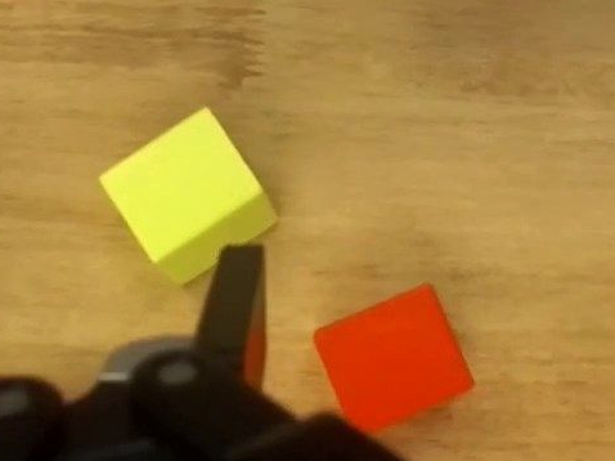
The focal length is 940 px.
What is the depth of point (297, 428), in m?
0.10
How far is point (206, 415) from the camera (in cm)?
10.6
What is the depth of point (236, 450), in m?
0.10
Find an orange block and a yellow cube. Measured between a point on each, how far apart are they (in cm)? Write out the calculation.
Orange block: at (394, 363), depth ~ 23.3 cm
Yellow cube: at (183, 189), depth ~ 24.5 cm
Offset across the image ~ 6.9 cm
Depth offset = 24.5 - 23.3 = 1.2 cm
Straight-line distance = sqrt(offset across the image**2 + depth offset**2) = sqrt(6.9**2 + 1.2**2) = 7.0 cm
